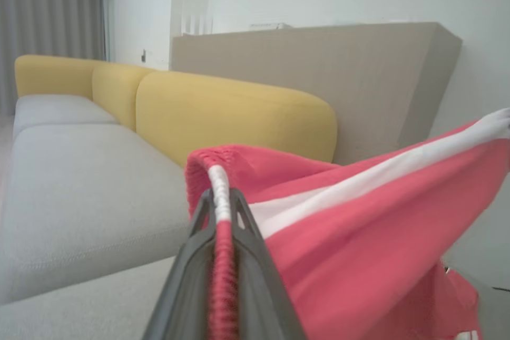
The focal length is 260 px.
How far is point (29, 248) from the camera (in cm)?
50.7
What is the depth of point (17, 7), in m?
2.614
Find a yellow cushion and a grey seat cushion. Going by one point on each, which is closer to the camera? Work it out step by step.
Yellow cushion: pixel (200, 112), depth: about 93.6 cm
Grey seat cushion: pixel (41, 109), depth: about 166.1 cm
Compare the depths: 93.6 < 166.1
Answer: yellow cushion
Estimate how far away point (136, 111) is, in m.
1.519
